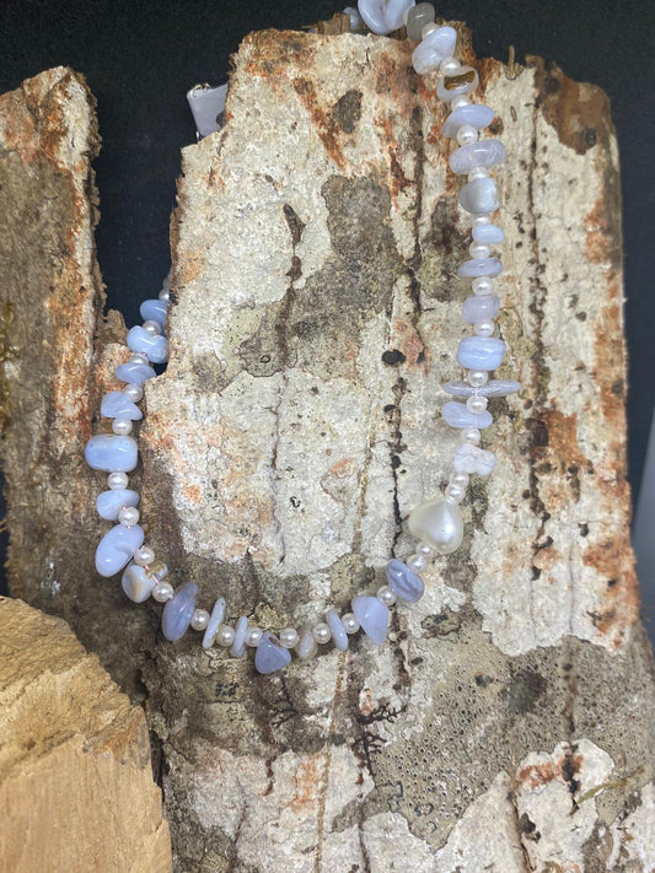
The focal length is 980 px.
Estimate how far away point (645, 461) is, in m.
0.292
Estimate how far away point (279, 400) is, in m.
0.224
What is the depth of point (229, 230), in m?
0.223
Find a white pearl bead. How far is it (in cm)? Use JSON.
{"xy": [438, 524], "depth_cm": 22.2}
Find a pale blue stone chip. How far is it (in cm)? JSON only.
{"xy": [178, 612], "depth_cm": 21.7}
